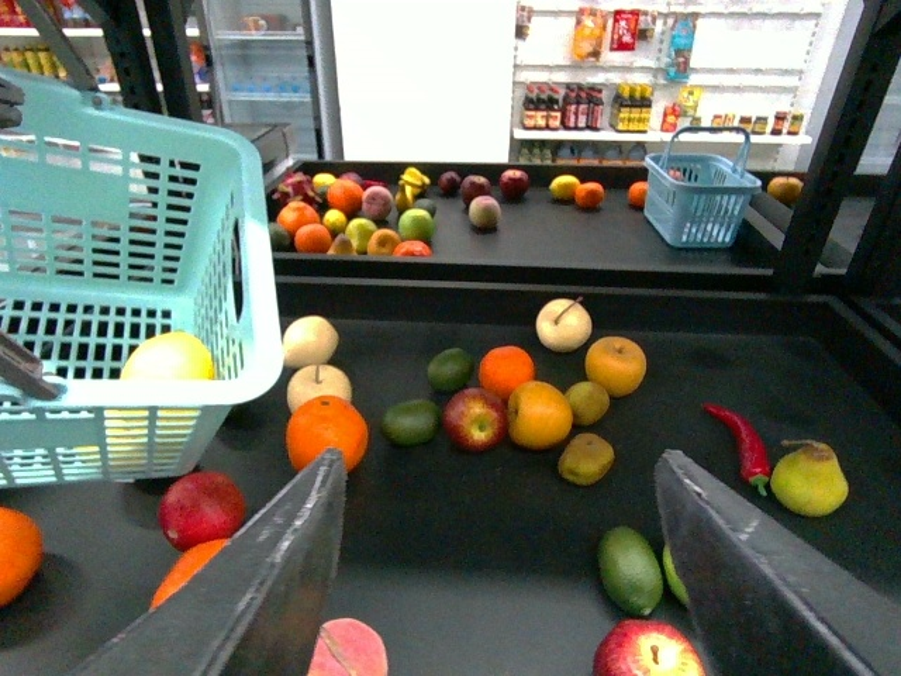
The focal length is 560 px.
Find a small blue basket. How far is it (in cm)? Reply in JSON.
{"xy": [698, 199], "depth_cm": 131.4}
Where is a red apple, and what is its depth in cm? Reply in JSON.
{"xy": [476, 418], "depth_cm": 67.5}
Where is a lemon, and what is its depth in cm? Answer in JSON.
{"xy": [169, 361], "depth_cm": 43.4}
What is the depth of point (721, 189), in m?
1.300
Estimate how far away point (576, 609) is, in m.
0.523
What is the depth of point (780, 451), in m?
0.706
